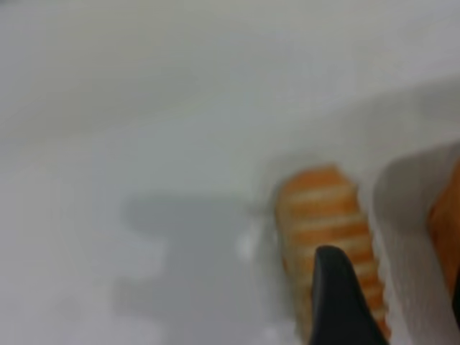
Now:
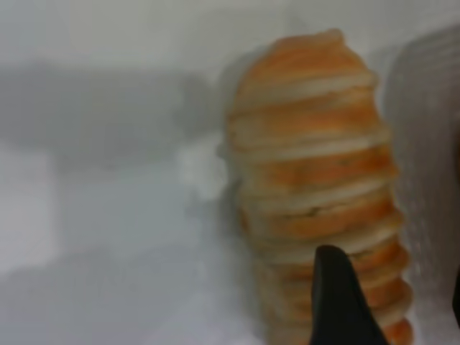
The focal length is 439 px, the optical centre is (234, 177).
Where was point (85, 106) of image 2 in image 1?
[199, 213]
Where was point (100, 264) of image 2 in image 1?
[205, 301]
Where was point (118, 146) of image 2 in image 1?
[215, 234]
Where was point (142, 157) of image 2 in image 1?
[228, 240]
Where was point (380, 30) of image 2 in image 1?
[371, 160]
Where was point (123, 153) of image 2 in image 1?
[218, 238]
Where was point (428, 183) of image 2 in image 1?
[418, 256]
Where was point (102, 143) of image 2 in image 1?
[207, 233]
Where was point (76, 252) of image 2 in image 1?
[193, 294]
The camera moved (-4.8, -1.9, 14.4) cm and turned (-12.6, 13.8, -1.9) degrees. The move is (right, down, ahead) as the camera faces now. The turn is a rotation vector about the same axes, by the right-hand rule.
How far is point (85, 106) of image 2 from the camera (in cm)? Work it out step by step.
Match in image 1: (199, 213)
Lens distortion: small
Without the rotation = (199, 213) rotated by (12.6, -13.8, 1.9) degrees = (88, 112)
Disparity in y = 112 - 106 = 6 px, too small to triangulate
Estimated depth ≈ 18.4 cm
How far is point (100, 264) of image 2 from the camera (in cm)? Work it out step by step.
Match in image 1: (205, 301)
Lens distortion: small
Without the rotation = (205, 301) rotated by (12.6, -13.8, 1.9) degrees = (95, 201)
Disparity in y = 201 - 264 = -63 px
Pixels from centre = 201 - 177 = 24 px
Depth = (focal length * move down - pixels from centre * move ahead) / disparity = (439 * (-1.9) - 24 * 14.4) / (-63) = (-834.1 - 345.6) / (-63) = -1179.7 / (-63) = 18.7 cm
